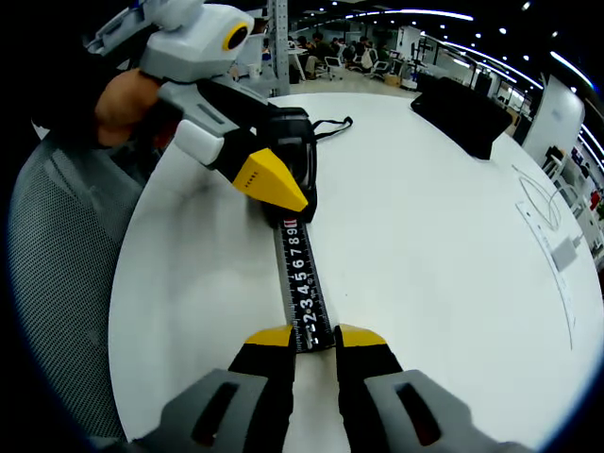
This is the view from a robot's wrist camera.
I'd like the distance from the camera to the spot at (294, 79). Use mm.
3177mm.
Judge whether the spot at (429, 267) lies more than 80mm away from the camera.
Yes.
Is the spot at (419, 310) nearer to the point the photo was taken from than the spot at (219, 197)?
Yes.
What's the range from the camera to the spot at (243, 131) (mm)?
117mm.
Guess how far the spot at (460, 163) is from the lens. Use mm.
249mm.
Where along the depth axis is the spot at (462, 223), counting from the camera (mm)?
176mm.
